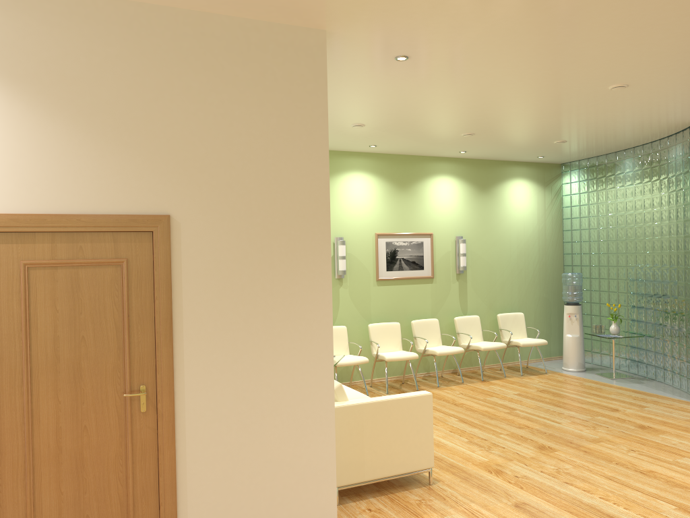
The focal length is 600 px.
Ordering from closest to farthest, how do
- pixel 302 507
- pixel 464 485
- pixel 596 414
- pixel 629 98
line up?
1. pixel 302 507
2. pixel 464 485
3. pixel 629 98
4. pixel 596 414

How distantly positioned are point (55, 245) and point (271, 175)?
1.31 metres

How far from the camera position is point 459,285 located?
937 cm

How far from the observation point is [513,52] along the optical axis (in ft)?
14.7

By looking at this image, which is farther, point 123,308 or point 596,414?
point 596,414

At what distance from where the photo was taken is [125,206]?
342 cm

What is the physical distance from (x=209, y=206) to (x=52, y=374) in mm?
1277

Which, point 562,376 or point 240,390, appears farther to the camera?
point 562,376

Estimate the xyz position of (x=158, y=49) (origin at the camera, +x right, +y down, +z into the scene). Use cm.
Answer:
(-109, -122, 350)

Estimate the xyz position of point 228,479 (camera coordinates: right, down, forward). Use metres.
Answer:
(-0.72, 1.35, 3.66)

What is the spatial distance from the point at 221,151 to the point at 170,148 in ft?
0.98

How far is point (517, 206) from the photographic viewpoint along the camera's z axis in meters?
9.87

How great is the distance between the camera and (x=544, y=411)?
6923mm

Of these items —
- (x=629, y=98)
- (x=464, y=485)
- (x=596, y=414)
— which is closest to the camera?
(x=464, y=485)

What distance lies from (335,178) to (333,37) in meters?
4.41

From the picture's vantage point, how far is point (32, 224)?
320 cm

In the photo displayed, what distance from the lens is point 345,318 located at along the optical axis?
8528 mm

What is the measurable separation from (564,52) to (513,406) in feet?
14.1

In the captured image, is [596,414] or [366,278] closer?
[596,414]

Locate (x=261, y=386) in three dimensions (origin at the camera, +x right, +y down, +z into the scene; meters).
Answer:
(-0.53, 0.80, 3.75)

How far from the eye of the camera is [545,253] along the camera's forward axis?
10.1m

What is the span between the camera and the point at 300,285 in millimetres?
3869

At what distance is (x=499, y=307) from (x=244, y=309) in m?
6.78
